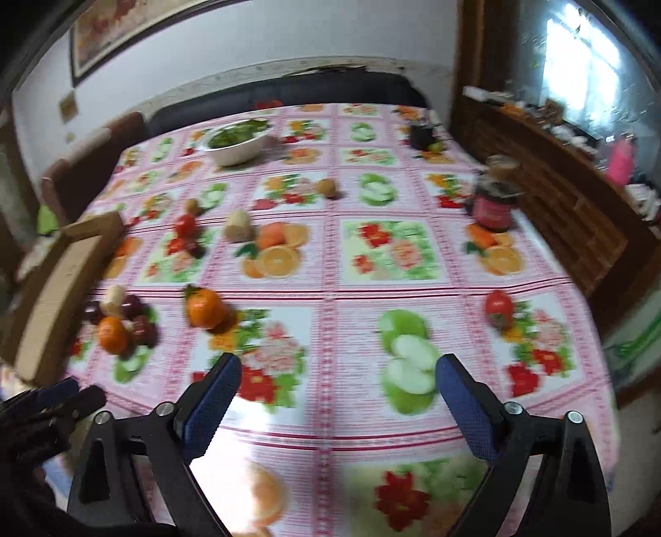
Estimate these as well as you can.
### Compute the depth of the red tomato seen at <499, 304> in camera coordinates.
6.9 inches

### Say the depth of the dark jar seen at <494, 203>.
9.5 inches

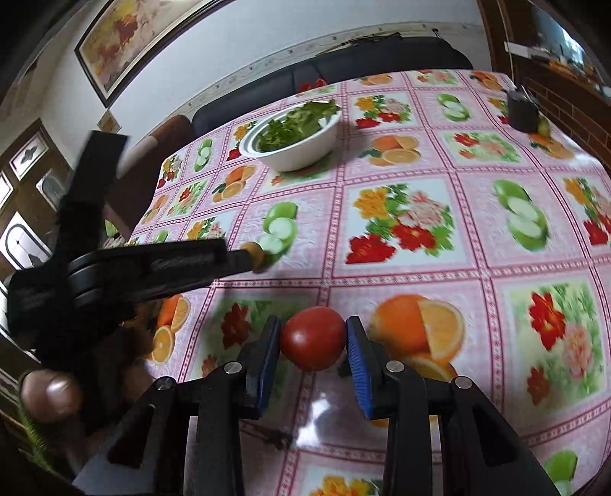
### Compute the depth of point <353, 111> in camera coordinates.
13.0 inches

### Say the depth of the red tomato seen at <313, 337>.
4.2 inches

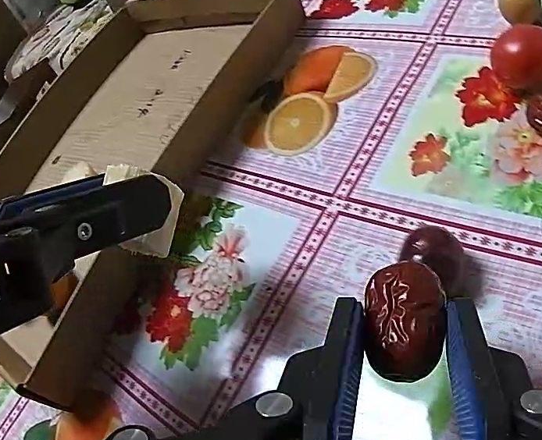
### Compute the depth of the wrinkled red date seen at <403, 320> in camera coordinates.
4.4 inches

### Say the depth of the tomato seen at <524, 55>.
7.3 inches

